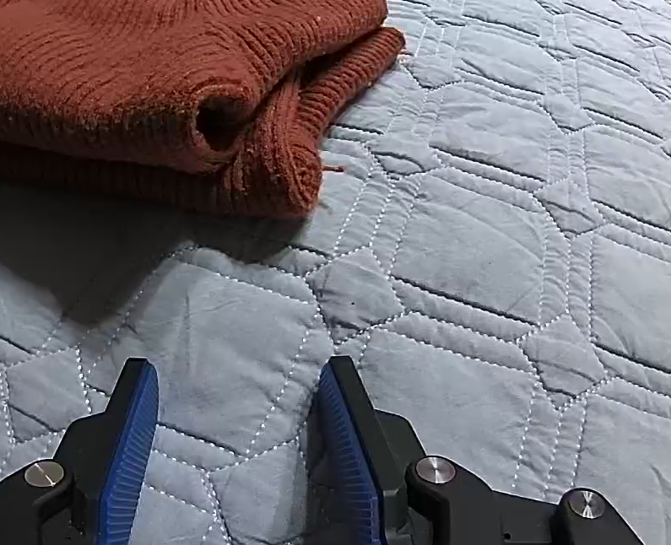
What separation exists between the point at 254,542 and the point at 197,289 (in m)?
0.069

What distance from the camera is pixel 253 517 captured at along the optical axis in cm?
10.4

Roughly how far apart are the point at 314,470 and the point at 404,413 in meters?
0.026

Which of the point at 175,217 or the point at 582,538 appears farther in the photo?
the point at 175,217

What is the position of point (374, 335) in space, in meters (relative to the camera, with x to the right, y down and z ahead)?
(0.010, 0.016, 0.135)

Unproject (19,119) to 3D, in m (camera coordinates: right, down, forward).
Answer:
(-0.085, -0.042, 0.119)

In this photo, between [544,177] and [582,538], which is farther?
[544,177]

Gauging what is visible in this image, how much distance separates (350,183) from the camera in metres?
0.167

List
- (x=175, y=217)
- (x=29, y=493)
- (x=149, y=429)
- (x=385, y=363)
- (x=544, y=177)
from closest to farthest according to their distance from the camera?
(x=29, y=493)
(x=149, y=429)
(x=385, y=363)
(x=175, y=217)
(x=544, y=177)

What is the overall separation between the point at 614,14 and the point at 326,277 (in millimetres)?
291

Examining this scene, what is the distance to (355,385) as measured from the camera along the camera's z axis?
4.33 inches

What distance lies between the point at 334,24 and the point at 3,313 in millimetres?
142

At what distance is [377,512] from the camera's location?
3.00 inches

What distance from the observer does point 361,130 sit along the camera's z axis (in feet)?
0.603

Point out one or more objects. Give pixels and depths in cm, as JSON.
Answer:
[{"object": "knit garment", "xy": [137, 57], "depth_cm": 13.5}, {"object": "quilt", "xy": [577, 267], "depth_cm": 15.3}]

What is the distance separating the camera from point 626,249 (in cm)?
16.0

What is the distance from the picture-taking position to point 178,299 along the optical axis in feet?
0.446

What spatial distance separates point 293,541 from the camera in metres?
0.101
